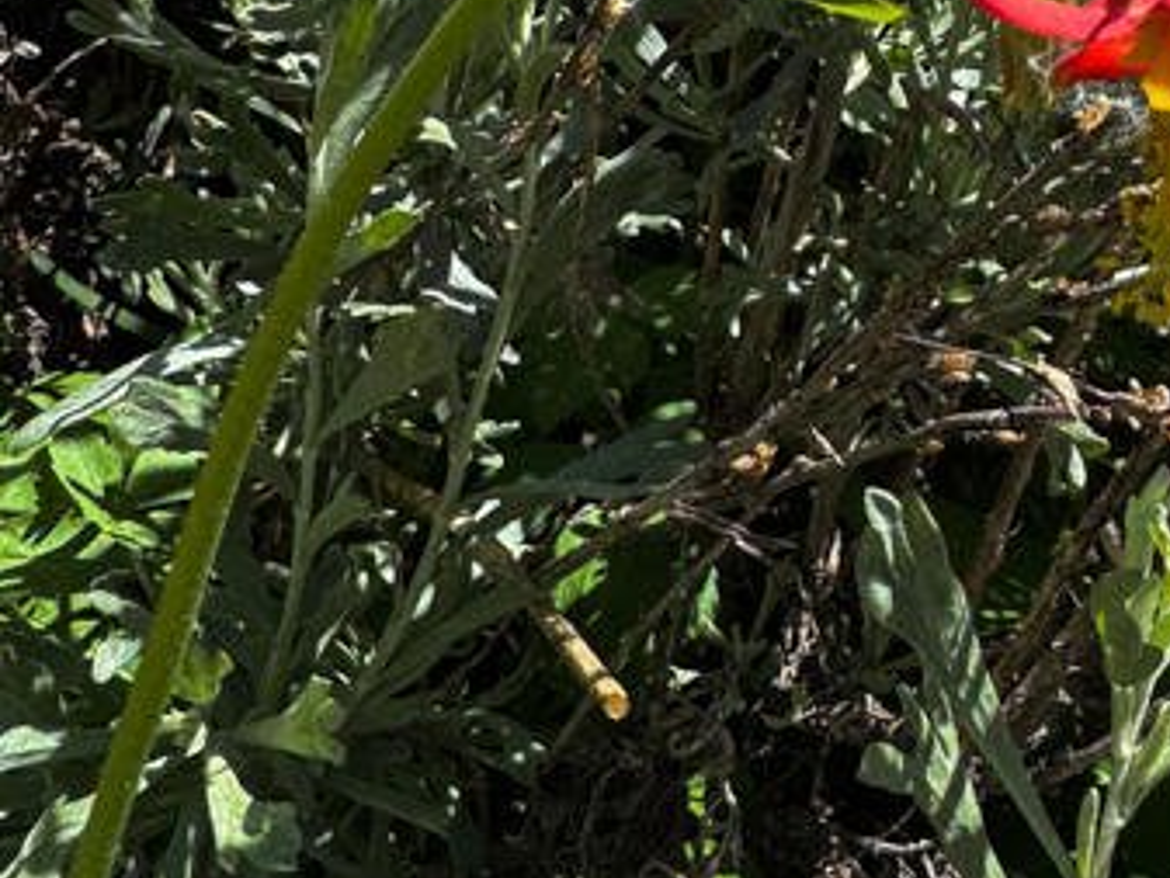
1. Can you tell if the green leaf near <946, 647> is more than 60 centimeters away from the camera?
No.
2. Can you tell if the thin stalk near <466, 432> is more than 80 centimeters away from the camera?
No.
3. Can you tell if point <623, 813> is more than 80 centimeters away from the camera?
No.
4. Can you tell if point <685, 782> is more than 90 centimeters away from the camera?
No.
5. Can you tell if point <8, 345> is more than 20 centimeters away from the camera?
Yes.
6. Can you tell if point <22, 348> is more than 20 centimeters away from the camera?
Yes.
